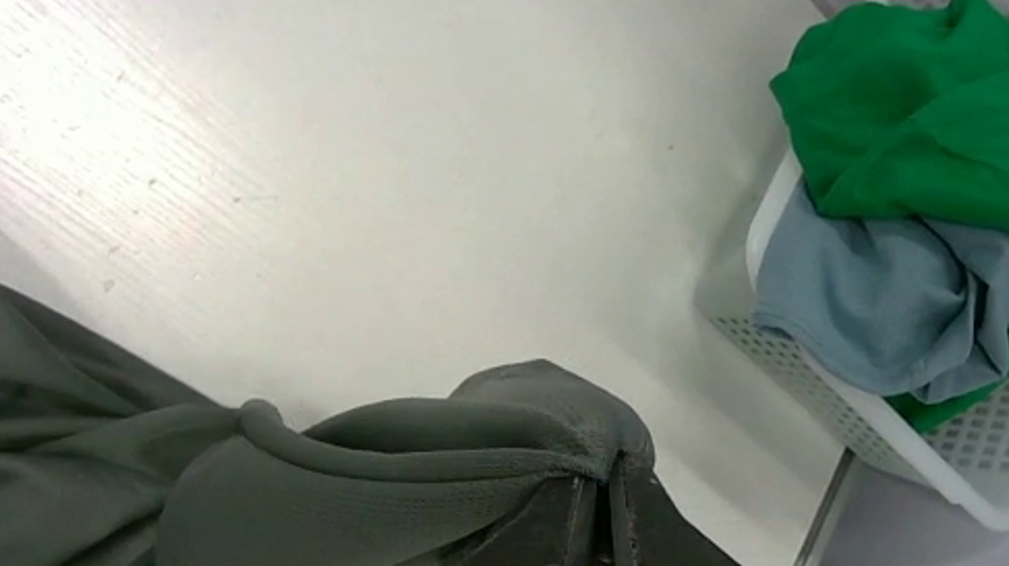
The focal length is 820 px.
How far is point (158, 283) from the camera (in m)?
0.36
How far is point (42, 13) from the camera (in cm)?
35.1
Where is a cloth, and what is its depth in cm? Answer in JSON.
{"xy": [902, 303], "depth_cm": 38.5}
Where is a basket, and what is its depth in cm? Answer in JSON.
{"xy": [989, 459], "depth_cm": 52.6}
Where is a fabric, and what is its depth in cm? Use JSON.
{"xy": [96, 477], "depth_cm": 30.5}
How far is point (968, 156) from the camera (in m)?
0.37
